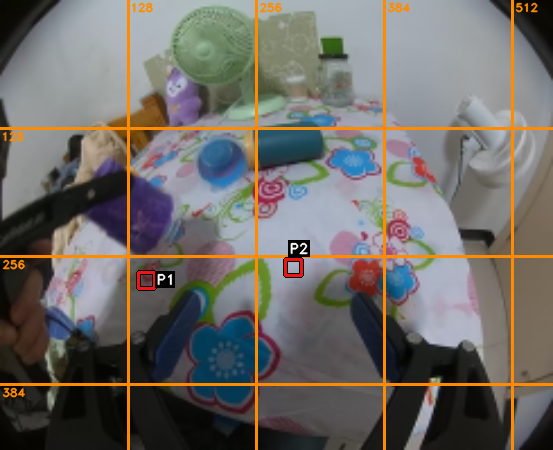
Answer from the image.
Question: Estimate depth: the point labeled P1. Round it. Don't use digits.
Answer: twenty-two centimetres

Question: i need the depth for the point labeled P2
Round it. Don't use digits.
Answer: twenty centimetres

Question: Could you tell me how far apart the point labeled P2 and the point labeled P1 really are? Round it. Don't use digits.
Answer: eighteen centimetres

